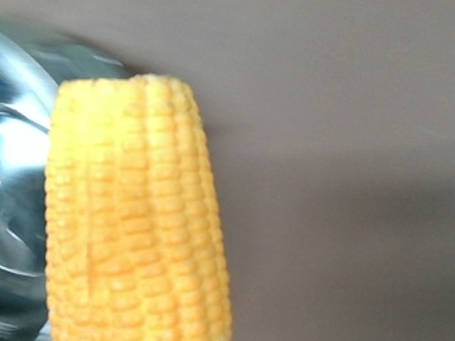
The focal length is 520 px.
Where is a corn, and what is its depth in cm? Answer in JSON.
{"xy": [135, 317], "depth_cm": 11.9}
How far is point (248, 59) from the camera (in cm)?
36.4
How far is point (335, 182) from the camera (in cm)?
36.8
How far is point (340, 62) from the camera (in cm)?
35.1
